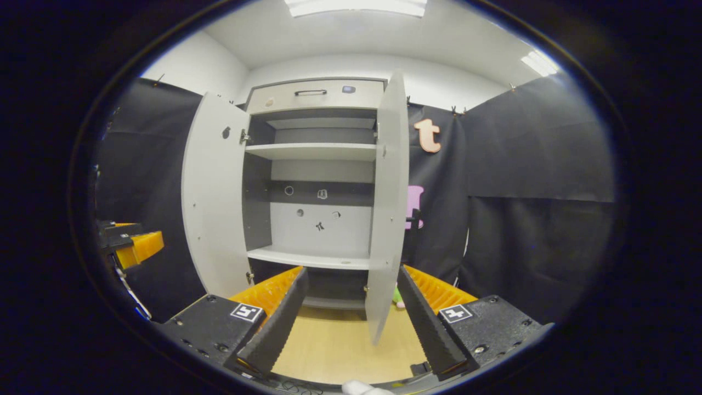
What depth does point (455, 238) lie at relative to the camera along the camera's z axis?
3.053ft

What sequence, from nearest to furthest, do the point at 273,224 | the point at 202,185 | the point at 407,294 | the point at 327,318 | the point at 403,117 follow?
the point at 407,294
the point at 403,117
the point at 202,185
the point at 327,318
the point at 273,224

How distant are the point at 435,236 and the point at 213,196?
42.23 inches

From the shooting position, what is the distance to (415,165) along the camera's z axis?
961 mm

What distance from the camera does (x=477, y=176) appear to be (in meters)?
0.84

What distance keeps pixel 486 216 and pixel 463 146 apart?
1.729ft

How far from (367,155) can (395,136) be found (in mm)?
323

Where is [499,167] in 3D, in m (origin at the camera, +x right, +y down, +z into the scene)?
(0.775, -0.205, 0.671)

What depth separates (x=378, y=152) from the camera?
1.501 feet

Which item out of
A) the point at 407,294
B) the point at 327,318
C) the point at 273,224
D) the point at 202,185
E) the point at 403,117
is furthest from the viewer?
the point at 273,224

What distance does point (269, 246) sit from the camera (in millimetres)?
739

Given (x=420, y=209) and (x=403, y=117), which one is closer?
(x=403, y=117)

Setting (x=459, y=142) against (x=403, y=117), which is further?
(x=459, y=142)

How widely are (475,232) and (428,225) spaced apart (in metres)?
0.31

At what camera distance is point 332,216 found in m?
0.78

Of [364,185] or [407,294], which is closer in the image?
[407,294]

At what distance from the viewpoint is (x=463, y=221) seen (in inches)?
36.28

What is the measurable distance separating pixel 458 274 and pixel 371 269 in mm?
869

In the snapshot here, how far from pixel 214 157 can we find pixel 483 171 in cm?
119.5

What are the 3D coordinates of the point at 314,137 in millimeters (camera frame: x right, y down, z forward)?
(-168, -325, 723)

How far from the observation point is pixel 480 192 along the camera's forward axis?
80.8 centimetres

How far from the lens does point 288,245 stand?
783 millimetres

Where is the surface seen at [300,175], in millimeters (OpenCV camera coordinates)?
(-229, -134, 750)
